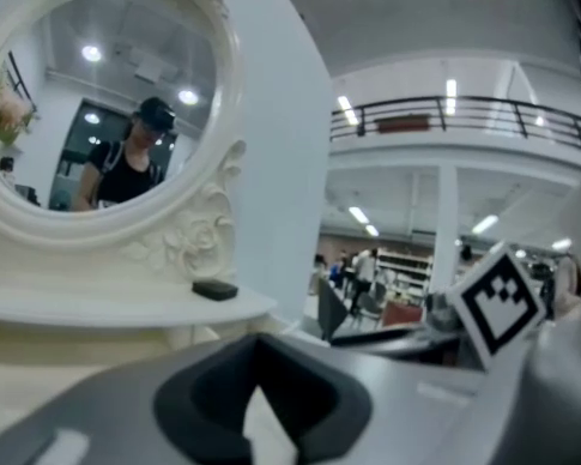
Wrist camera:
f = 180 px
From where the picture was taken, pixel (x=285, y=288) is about 26 inches away.
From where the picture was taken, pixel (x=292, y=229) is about 26 inches away.
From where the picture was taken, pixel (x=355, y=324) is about 120 inches away.
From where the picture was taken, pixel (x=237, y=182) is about 15 inches away.
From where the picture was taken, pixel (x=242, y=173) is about 16 inches away.
